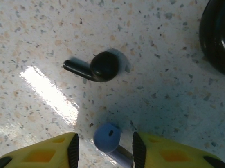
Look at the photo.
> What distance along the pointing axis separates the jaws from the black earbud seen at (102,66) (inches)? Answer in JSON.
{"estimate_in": 0.4}
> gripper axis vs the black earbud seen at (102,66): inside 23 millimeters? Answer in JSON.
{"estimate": false}
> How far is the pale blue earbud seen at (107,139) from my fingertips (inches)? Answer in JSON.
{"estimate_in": 0.1}
